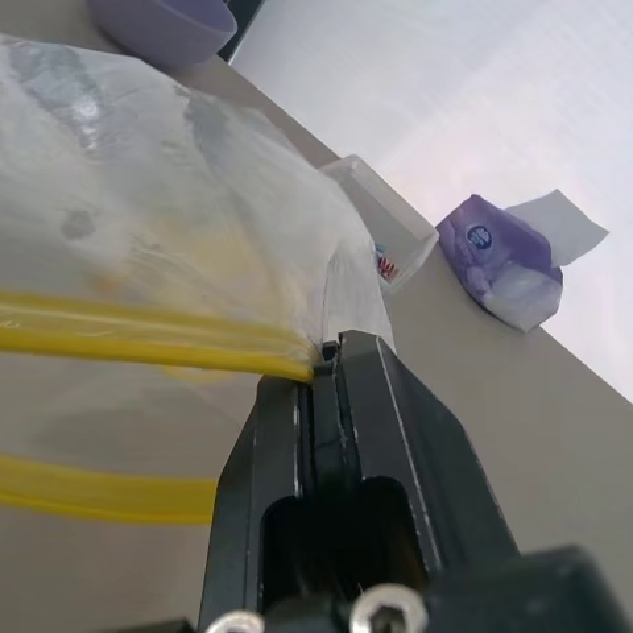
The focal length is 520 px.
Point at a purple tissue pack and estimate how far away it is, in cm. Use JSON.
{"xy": [507, 256], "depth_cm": 51.4}
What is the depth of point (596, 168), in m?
0.664
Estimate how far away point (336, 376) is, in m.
0.077
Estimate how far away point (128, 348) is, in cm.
6.7
